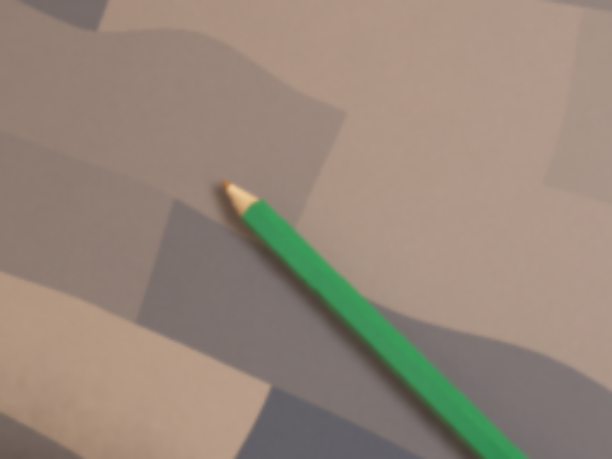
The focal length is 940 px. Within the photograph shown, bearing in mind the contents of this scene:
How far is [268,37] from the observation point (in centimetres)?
26.8

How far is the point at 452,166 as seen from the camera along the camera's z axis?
0.24 meters

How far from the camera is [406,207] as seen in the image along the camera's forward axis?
24.9 cm

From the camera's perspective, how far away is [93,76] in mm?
287
